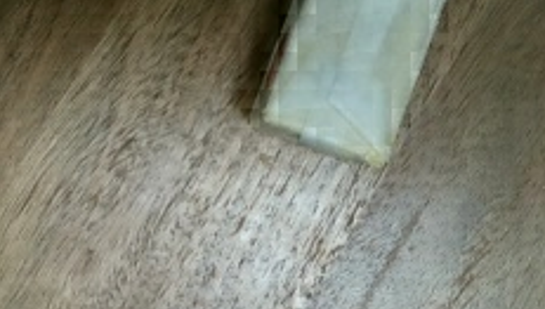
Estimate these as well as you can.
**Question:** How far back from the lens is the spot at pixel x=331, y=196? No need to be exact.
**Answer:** 21 cm.

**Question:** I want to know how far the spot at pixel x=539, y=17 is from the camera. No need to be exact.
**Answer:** 21 cm.

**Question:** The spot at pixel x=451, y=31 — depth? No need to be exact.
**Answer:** 21 cm.

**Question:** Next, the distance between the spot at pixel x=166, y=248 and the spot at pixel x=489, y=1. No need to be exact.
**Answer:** 11 cm.

